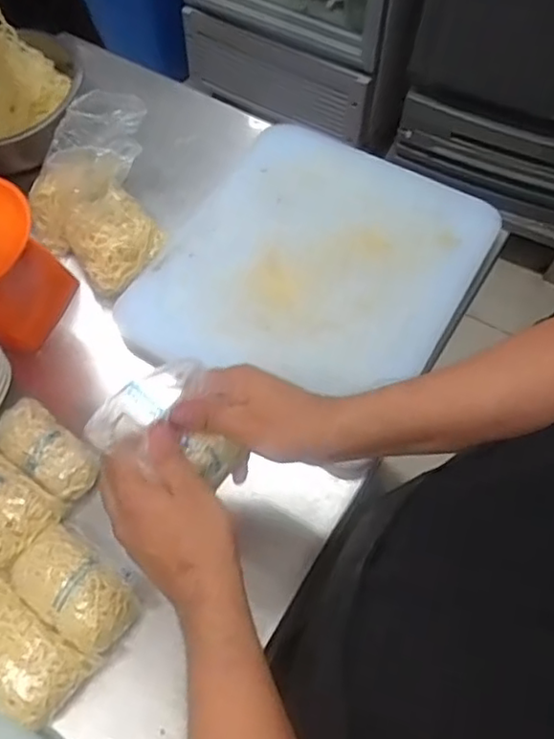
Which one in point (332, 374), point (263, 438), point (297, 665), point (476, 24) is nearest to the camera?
point (297, 665)

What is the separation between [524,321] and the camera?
1.601 metres

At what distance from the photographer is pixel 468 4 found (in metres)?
0.922

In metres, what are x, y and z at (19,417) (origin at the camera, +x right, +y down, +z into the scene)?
(-0.268, 0.048, 0.667)

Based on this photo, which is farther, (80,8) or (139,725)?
(80,8)

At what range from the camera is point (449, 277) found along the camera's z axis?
749mm

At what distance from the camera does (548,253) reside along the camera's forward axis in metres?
1.696

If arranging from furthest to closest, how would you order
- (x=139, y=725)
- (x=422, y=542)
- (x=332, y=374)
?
(x=332, y=374)
(x=139, y=725)
(x=422, y=542)

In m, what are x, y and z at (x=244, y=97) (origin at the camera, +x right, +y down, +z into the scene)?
(-0.098, -0.814, 1.842)

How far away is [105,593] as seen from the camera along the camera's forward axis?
1.942 ft

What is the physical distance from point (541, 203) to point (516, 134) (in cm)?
20.0

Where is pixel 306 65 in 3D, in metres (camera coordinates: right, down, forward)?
(0.078, -0.810, 1.640)

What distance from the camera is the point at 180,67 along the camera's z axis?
1.864 metres

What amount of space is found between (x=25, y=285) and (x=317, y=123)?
51.52 inches

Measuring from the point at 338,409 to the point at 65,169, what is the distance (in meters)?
0.468

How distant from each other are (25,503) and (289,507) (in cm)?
25.9

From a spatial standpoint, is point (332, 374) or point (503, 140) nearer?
point (332, 374)

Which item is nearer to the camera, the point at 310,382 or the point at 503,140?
the point at 310,382

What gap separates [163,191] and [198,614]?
0.591 m

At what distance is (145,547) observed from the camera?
470 millimetres

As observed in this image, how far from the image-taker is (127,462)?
476 millimetres

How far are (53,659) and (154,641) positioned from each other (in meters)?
0.097

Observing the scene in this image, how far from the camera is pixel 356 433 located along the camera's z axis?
48.8cm
